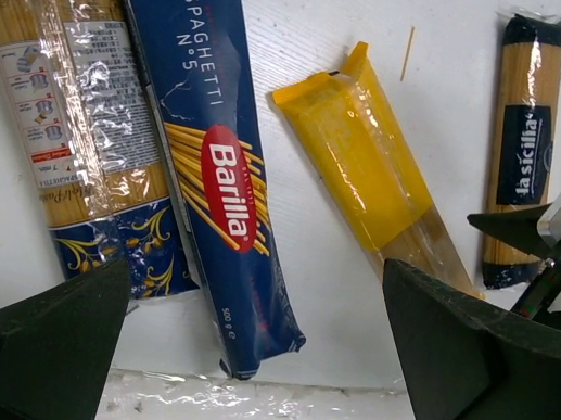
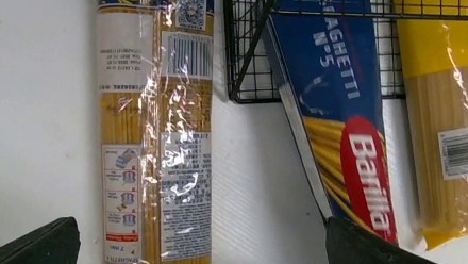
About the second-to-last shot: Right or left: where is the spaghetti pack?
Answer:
left
